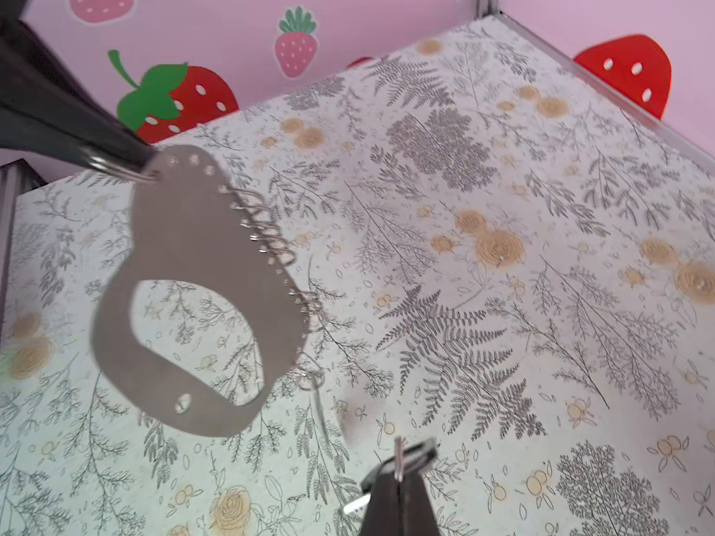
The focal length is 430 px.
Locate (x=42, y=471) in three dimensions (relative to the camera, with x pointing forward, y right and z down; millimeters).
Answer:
(369, -245, 149)

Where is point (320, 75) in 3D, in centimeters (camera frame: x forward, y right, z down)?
(68.8, -5.6, -28.9)

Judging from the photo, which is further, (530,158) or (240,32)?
(240,32)

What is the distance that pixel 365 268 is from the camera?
16.58 inches

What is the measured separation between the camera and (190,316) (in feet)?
1.40

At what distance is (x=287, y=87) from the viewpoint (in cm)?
68.7

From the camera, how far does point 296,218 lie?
477mm

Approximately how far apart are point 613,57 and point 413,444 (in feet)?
1.68

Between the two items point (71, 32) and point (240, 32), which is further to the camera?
point (240, 32)

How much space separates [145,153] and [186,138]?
0.49 m

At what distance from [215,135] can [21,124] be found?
1.595 feet

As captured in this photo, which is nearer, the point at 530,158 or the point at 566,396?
the point at 566,396

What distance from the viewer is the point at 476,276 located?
0.39 metres

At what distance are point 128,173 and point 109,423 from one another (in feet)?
1.01

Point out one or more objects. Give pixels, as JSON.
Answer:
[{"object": "keyring", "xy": [190, 241]}]

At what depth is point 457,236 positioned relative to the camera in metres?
0.42

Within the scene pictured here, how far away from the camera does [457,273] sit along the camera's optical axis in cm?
39.7

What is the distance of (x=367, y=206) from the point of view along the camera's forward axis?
46.8cm
